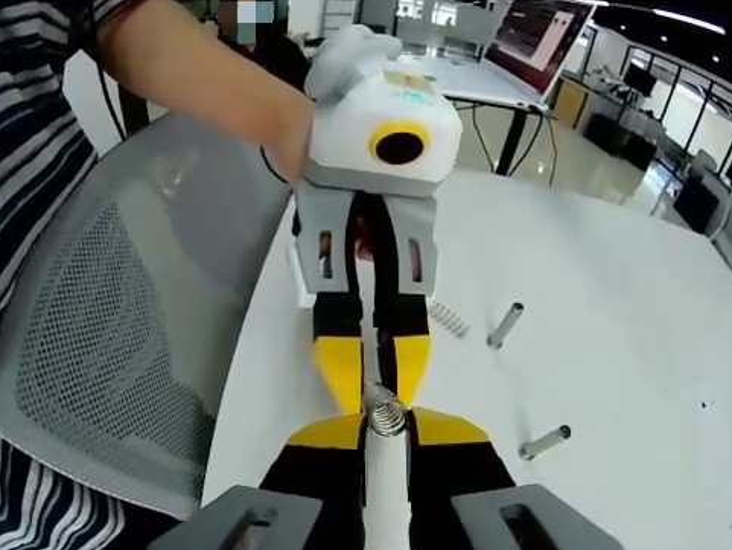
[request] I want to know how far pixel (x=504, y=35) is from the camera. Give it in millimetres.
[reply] Roughly 584 mm
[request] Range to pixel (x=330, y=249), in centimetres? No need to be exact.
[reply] Roughly 17 cm
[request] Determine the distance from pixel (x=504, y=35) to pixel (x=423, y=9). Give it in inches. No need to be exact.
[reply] Roughly 182 in
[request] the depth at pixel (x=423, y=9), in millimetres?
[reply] Roughly 3621 mm
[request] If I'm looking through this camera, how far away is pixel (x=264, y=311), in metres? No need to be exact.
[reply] Roughly 0.30 m
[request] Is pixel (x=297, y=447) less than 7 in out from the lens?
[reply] Yes
